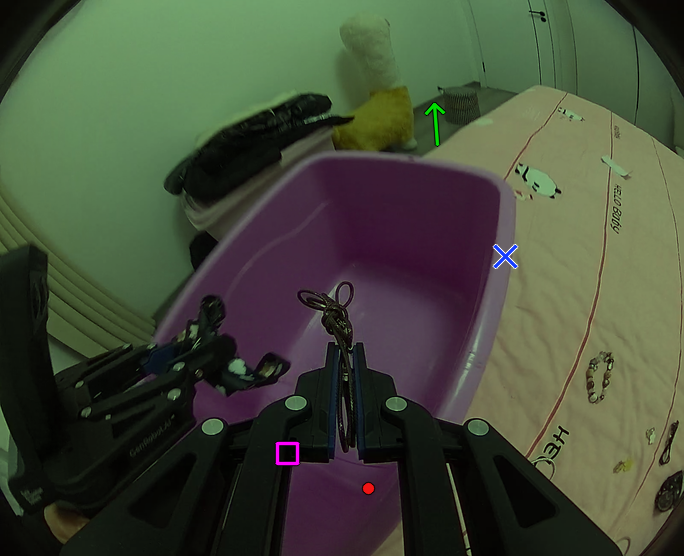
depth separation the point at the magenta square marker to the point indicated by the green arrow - 172.7 centimetres
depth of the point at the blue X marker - 15.7 centimetres
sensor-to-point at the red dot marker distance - 24.6 centimetres
